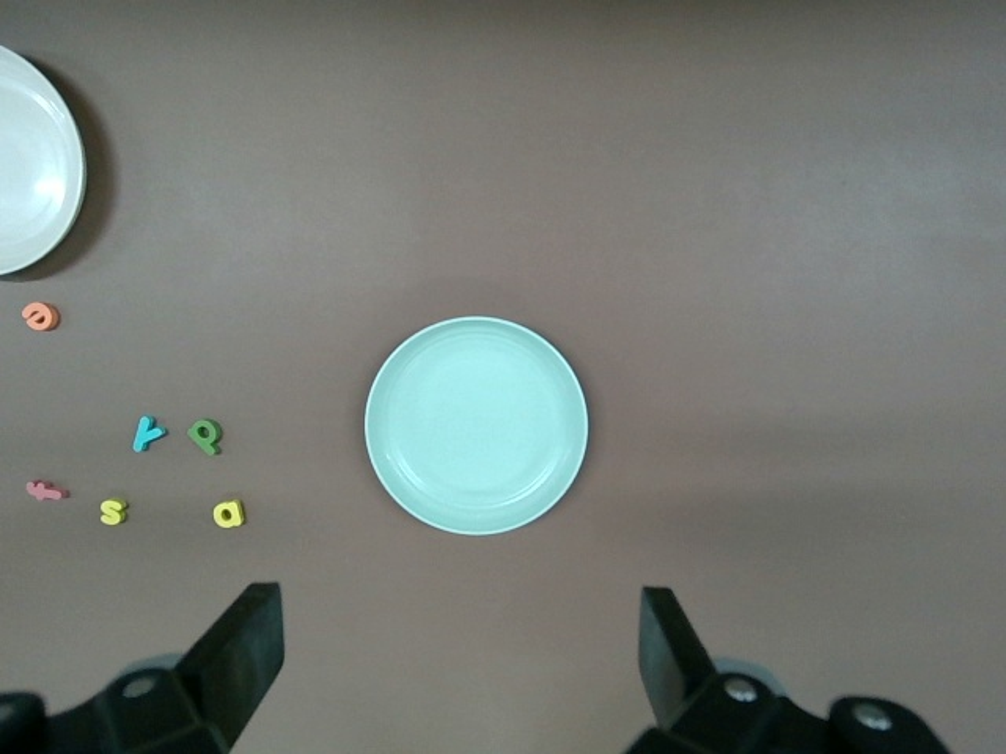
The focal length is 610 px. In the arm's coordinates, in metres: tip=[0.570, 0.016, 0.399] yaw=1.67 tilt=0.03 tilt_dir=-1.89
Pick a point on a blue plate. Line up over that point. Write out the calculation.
Blue plate: at (477, 407)
Spot straight below the gripper: (502, 399)
Offset right in the image ≈ -0.025 m
Offset up in the image ≈ -0.007 m
Image right, in the arm's axes = (cos(yaw), sin(yaw)) = (cos(1.67), sin(1.67)) = (-0.099, 0.995)
Image up, in the arm's axes = (-sin(yaw), cos(yaw)) = (-0.995, -0.099)
Move = offset right · image right + offset up · image up = -0.025 · (-0.099, 0.995) + (-0.007) · (-0.995, -0.099) = (0.009, -0.024) m
Target = tip + move = (0.570, 0.016) + (0.009, -0.024) = (0.579, -0.008) m
Length of the move = √(0.009² + (-0.024)²) = 0.026 m
Lined up already (within 0.02 m)? 0.026 ≥ 0.02, so no
